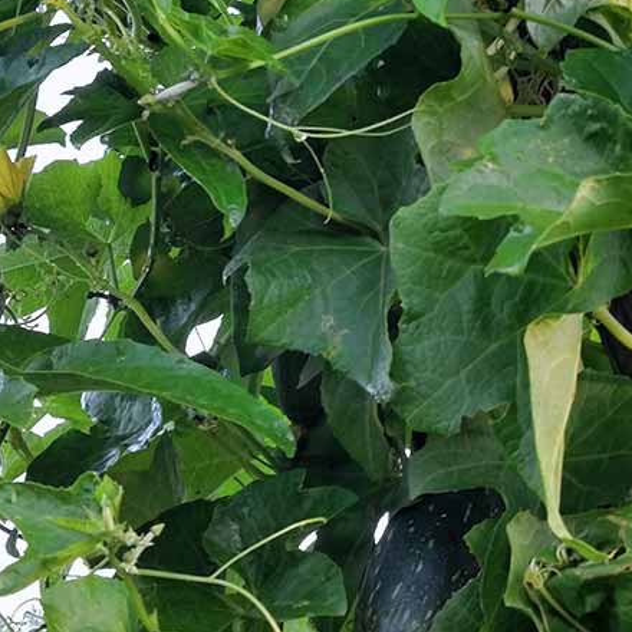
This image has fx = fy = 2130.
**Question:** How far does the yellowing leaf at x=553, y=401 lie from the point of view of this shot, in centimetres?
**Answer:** Around 136.1 cm.

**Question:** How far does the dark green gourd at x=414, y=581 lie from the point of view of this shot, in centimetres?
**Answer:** Around 164.2 cm.

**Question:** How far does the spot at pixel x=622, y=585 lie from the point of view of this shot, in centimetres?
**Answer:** Around 136.9 cm.

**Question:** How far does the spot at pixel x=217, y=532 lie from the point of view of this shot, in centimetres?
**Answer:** Around 163.6 cm.

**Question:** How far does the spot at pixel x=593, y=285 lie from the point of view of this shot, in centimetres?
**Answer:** Around 134.0 cm.

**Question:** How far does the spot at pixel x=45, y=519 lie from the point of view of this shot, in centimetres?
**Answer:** Around 139.0 cm.

